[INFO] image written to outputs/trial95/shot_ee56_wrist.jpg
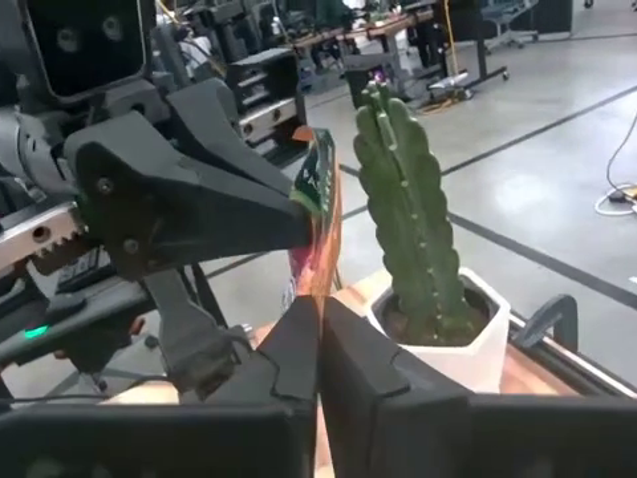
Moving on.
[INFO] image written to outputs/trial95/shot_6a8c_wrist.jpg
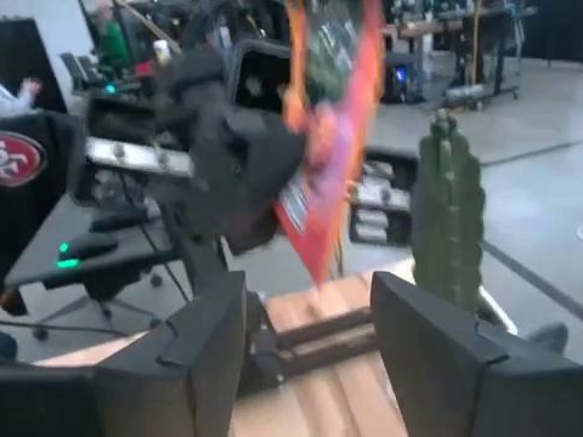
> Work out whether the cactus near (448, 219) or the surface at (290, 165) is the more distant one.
The cactus near (448, 219)
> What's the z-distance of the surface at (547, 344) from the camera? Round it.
0.5 metres
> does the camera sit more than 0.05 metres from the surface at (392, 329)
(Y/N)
Y
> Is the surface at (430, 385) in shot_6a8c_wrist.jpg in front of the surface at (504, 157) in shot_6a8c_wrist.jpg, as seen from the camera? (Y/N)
Y
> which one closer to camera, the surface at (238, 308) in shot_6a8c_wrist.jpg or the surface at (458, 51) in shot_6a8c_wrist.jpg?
The surface at (238, 308) in shot_6a8c_wrist.jpg
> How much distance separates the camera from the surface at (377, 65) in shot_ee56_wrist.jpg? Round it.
4.8 metres
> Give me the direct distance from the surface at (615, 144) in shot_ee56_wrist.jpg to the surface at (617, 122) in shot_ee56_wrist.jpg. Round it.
0.4 metres
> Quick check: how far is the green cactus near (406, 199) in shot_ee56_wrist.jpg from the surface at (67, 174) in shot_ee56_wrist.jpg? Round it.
0.3 metres
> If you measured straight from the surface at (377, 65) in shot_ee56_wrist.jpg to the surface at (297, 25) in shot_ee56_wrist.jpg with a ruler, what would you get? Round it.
1.0 metres
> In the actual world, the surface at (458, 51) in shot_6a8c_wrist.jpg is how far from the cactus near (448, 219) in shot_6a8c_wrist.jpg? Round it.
4.9 metres
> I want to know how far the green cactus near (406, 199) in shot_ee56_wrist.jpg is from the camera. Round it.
0.4 metres
